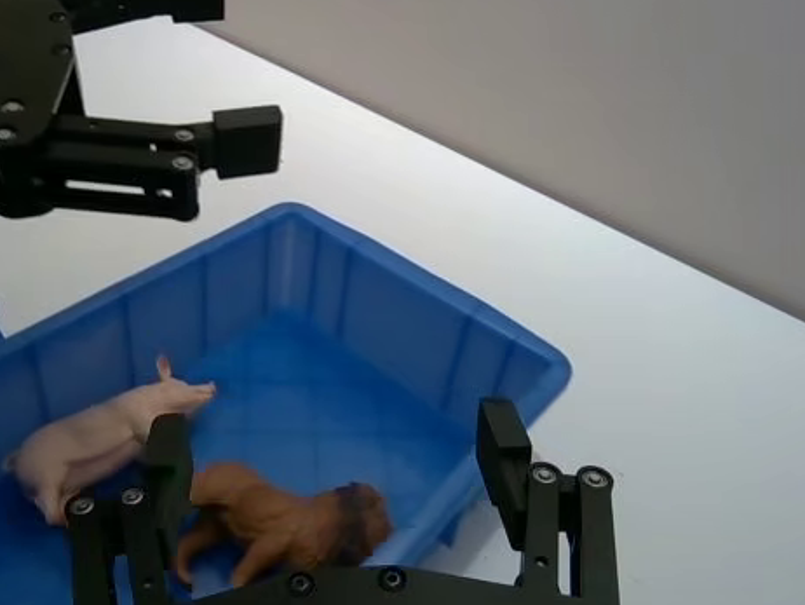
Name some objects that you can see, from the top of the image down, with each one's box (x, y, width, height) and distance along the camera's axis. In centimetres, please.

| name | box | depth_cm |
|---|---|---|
| pink pig figurine | [3, 356, 213, 169] | 28.6 |
| brown lion figurine | [174, 462, 218, 126] | 27.2 |

